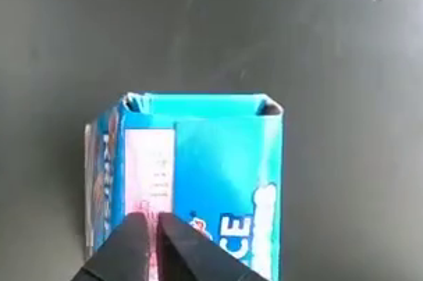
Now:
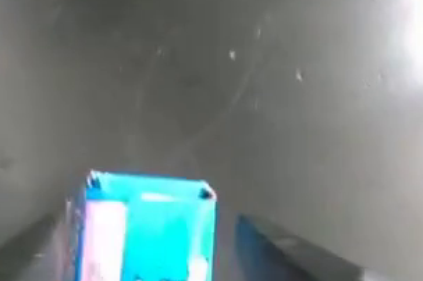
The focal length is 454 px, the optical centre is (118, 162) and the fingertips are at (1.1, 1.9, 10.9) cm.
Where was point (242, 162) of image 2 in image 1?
[295, 88]
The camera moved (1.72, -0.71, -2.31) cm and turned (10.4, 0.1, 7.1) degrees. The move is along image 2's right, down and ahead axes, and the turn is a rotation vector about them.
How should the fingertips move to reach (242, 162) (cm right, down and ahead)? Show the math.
Match in image 1: (295, 88)
Lens distortion: small
Without the rotation = (295, 88) rotated by (-10.4, -0.1, -7.1) degrees = (286, 150)
Disparity in x = 286 − 242 = 44 px
Pixels from centre = 286 − 118 = 168 px
Depth = (focal length × move right − pixels from centre × move ahead) ÷ disparity = (454 × 1.72 − 168 × (-2.31)) ÷ 44 = (780.88 − (-388.08)) ÷ 44 = 1168.96 ÷ 44 = 26.6 cm
Right of the camera = (x − centre x) × depth ÷ focal length = (242 − 118) × 26.6 ÷ 454 = 7.3 cm
Down from the camera = (y − centre y) × depth ÷ focal length = (162 − 162) × 26.6 ÷ 454 = 0.0 cm
From the fingertips = (right, down, depth) − fingertips = (7.3, 0.0, 26.6) − (1.1, 1.9, 10.9) = (6.2, -1.9, 15.7) cm
Between the fingers? no
